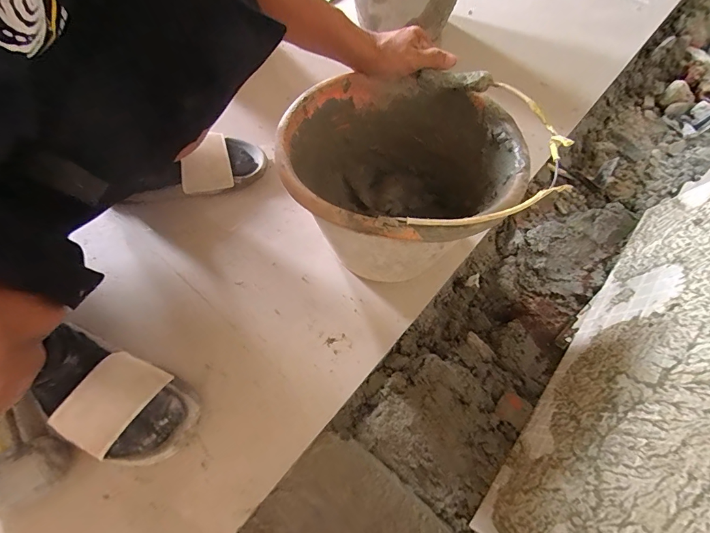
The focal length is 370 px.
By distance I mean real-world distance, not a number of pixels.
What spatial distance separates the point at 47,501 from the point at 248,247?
1.266ft

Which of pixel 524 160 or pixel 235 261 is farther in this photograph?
pixel 235 261

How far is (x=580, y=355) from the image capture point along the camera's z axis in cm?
48.7

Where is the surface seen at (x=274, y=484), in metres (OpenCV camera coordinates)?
(-0.096, 0.261, 0.440)

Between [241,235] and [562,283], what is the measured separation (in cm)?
52.0

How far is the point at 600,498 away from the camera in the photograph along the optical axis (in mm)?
323

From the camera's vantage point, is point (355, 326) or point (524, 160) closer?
point (524, 160)

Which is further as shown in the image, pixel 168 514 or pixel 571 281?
pixel 571 281

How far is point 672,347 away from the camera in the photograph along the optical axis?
386mm

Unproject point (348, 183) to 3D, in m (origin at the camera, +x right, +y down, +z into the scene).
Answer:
(-0.011, -0.128, 0.567)

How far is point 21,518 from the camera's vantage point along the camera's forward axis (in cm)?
41.5

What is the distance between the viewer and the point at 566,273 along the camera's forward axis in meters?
0.598

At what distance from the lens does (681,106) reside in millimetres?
816

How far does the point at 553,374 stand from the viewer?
50.4cm

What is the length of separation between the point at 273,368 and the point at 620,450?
1.277 ft

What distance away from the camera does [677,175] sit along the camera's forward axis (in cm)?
72.7

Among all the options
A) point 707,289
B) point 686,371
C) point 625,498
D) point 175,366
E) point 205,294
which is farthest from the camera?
point 205,294

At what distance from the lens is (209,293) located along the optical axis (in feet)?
1.783

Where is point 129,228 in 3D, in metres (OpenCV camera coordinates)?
(-0.361, -0.060, 0.590)

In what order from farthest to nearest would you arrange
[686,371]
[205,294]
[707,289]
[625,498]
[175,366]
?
[205,294]
[175,366]
[707,289]
[686,371]
[625,498]

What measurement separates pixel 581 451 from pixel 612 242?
1.354 feet

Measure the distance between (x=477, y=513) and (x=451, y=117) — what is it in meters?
0.499

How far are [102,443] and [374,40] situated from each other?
0.565 meters
